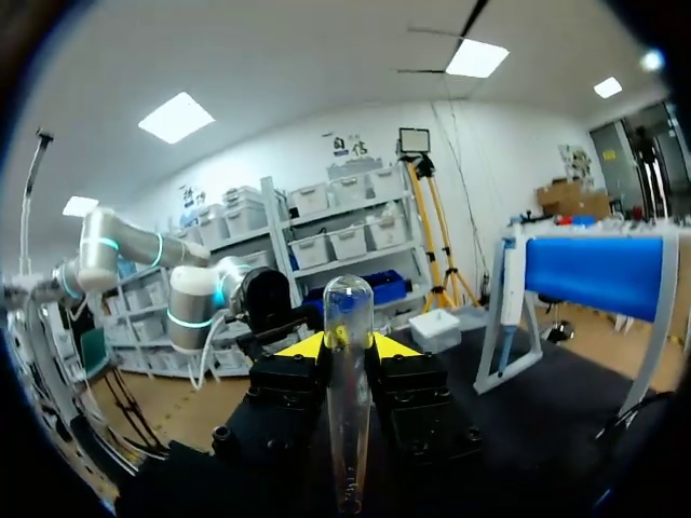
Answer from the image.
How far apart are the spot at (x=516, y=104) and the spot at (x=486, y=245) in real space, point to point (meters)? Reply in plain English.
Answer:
I get 2.52 meters.
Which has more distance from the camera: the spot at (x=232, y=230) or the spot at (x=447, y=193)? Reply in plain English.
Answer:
The spot at (x=447, y=193), by depth.
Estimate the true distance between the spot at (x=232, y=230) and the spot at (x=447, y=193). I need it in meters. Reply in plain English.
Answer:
~2.25 meters
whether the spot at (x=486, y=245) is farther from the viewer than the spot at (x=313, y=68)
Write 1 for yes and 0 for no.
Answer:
1
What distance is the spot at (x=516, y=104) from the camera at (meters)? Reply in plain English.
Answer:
Somewhere near 2.32 meters.
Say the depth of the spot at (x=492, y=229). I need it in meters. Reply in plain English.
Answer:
Close to 2.38 meters.
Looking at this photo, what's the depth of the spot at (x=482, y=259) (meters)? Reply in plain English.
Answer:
It's roughly 2.36 meters from the lens.
